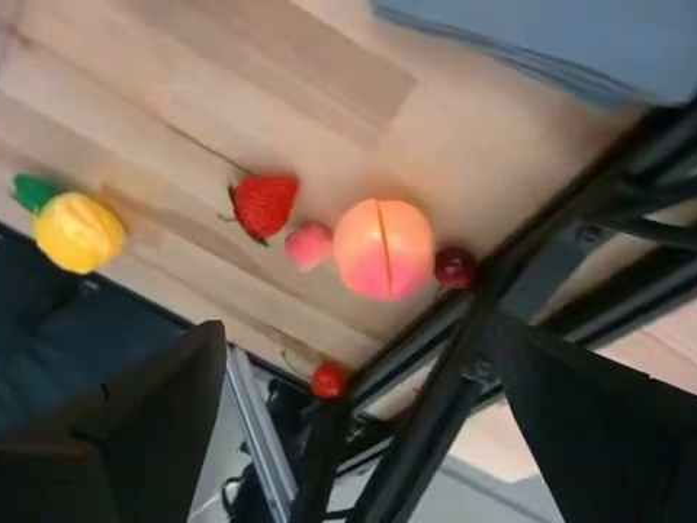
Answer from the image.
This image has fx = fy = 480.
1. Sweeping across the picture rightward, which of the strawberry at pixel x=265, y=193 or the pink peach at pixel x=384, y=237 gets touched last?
The pink peach.
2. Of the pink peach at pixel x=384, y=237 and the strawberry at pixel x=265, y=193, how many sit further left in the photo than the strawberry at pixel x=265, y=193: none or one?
None.
